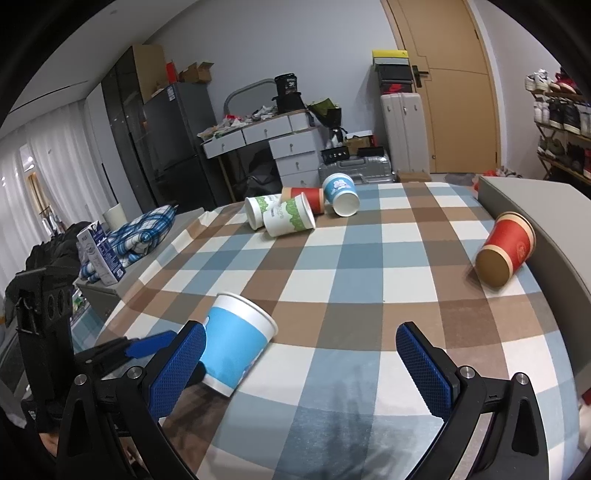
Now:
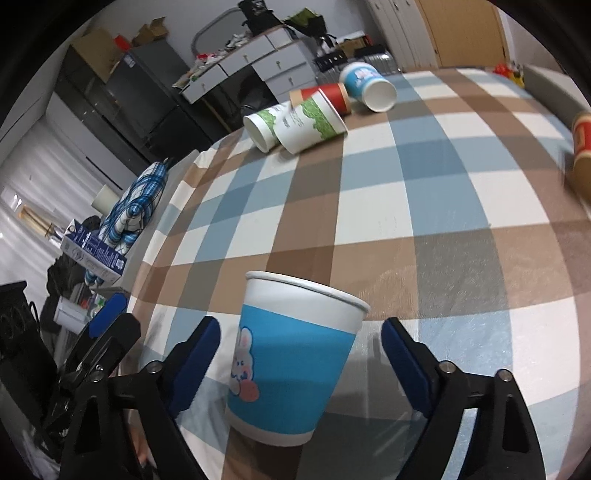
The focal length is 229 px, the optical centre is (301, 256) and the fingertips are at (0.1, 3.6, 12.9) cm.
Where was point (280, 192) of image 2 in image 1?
[255, 261]
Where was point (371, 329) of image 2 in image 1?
[283, 349]
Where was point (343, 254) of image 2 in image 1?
[281, 307]
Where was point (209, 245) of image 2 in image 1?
[196, 284]
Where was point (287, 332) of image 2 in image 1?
[233, 322]
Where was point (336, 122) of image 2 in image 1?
[306, 220]
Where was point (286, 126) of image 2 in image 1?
[272, 215]
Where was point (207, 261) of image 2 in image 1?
[191, 294]
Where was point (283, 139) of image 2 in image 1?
[267, 224]
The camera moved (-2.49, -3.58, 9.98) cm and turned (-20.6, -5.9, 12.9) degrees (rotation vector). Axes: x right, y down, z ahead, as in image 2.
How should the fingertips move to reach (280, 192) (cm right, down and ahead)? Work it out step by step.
In image 1: (255, 261)
Lens distortion: small
Without the rotation = (255, 261) rotated by (20.6, 5.9, -12.9) degrees = (270, 185)
Shift in x = 270 - 280 = -10 px
Pixels from centre = 270 - 301 = -31 px
Depth = (focal length * move right - pixels from centre * move ahead) / shift = (229 * (-2.49) - (-31) * 9.98) / (-10) = (-570.21 - (-309.38)) / (-10) = -260.83 / (-10) = 26.1 cm
Right of the camera ≈ -2.5 cm
Down from the camera ≈ -7.6 cm
Offset = (right, down, depth) - fingertips = (-2.5, -7.6, 26.1) - (0.1, 3.6, 12.9) = (-2.6, -11.2, 13.2) cm
Between the fingers? no
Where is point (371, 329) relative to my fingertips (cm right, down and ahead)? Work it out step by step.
In image 1: (283, 349)
Lens distortion: small
Without the rotation = (283, 349) rotated by (20.6, 5.9, -12.9) degrees = (318, 262)
Shift in y = 262 - 329 = -67 px
Pixels from centre = 262 - 256 = 6 px
Depth = (focal length * move down - pixels from centre * move ahead) / shift = (229 * (-3.58) - 6 * 9.98) / (-67) = (-819.82 - 59.88) / (-67) = -879.7 / (-67) = 13.1 cm
Right of the camera ≈ 4.3 cm
Down from the camera ≈ 4.5 cm
Offset = (right, down, depth) - fingertips = (4.3, 4.5, 13.1) - (0.1, 3.6, 12.9) = (4.2, 0.9, 0.2) cm
Between the fingers? maybe
